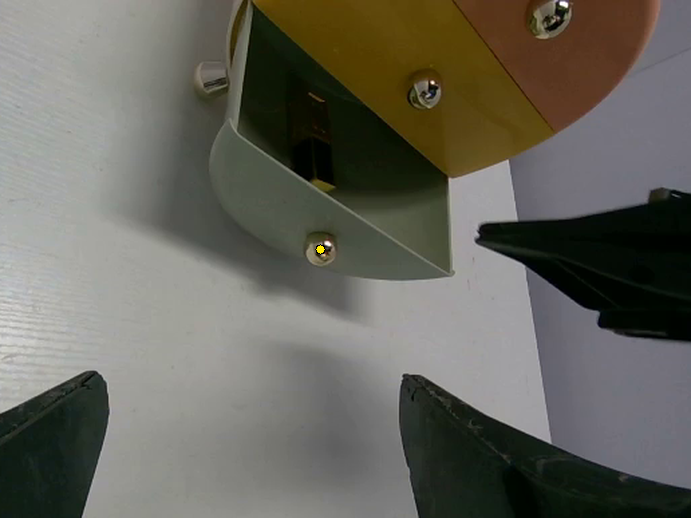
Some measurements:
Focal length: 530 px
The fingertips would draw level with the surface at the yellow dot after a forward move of 6.8 inches.
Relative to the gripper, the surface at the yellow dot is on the right.
